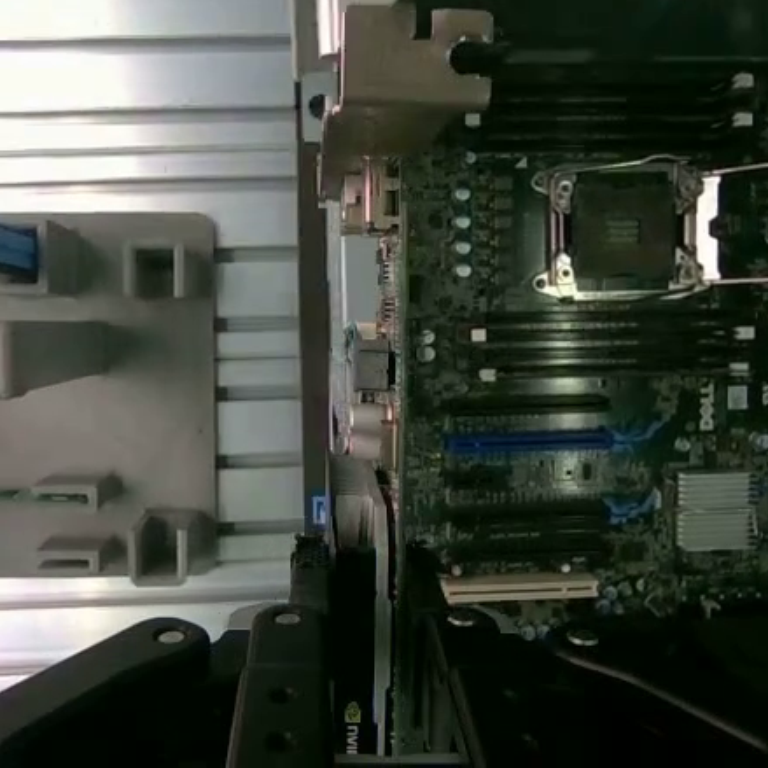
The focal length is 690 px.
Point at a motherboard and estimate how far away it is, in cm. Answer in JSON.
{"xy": [621, 259], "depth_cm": 38.2}
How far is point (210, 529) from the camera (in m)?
0.401
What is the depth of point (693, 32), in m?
0.341
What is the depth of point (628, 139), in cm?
37.9
